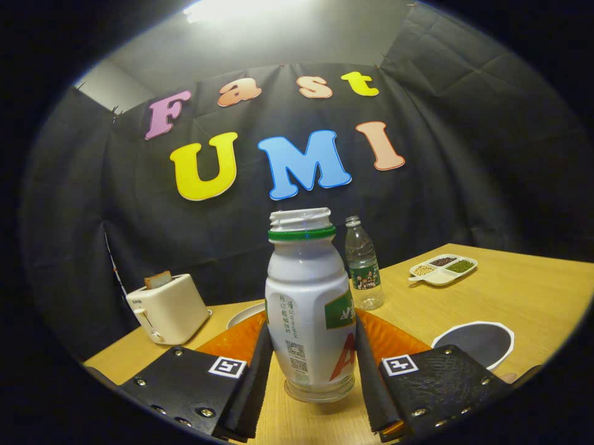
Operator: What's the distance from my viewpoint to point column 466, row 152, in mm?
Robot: About 655 millimeters.
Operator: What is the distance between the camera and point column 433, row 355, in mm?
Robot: About 52 millimeters.
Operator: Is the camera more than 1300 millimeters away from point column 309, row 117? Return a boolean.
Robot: False
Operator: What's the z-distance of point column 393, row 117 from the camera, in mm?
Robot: About 817 millimeters.
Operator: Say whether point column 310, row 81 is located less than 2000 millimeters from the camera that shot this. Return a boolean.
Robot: True
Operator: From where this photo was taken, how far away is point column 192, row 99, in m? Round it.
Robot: About 0.75 meters.
